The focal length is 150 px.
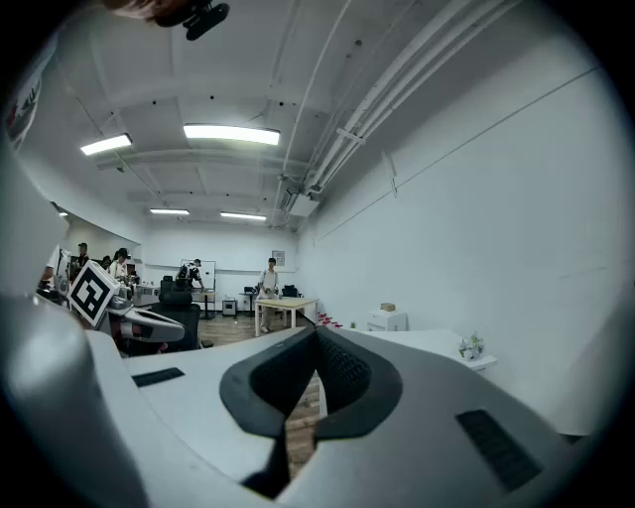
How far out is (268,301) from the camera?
2.871m

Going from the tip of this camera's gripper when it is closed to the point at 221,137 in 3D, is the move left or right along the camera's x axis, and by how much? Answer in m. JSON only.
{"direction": "left", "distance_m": 1.158}

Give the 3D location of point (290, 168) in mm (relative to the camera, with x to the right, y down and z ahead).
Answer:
(-536, -1763, 2940)

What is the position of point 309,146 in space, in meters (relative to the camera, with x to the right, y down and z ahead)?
(-0.123, -2.010, 2.547)

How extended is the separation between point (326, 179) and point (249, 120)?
63.71 inches

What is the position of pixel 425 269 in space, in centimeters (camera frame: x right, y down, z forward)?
(99.1, 16.5, 118.3)

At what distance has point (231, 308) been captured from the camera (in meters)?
4.102

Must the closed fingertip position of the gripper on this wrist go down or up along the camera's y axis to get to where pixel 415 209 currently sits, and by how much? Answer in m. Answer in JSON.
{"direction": "up", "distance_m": 0.463}

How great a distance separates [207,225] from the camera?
4.535 m

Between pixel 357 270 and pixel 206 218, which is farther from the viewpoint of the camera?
pixel 206 218

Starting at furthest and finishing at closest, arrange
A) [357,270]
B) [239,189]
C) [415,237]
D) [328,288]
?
[239,189], [328,288], [357,270], [415,237]

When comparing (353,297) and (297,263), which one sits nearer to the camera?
(353,297)

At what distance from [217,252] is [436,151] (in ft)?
18.699

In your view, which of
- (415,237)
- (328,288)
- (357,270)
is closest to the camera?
(415,237)

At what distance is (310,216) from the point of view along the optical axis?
441.0 centimetres

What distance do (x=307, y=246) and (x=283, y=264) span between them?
137.2 cm

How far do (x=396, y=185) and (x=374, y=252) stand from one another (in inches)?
33.77

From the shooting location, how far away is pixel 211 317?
3.555m

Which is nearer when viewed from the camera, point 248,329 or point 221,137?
point 221,137

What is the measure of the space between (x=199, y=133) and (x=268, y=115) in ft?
3.555

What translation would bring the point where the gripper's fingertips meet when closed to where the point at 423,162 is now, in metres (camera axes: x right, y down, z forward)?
(1.079, -0.940, 1.077)

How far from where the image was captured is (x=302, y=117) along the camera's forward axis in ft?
6.460

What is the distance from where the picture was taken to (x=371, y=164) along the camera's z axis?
6.374ft

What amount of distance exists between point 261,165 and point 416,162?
2708 millimetres

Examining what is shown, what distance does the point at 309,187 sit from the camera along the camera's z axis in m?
2.707

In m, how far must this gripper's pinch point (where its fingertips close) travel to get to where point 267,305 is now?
2.851

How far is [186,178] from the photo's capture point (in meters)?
2.779
